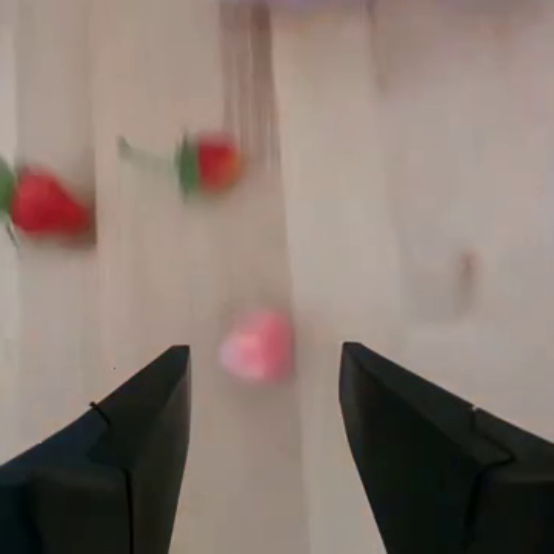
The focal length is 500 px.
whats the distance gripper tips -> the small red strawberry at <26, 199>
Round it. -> 0.16 metres.
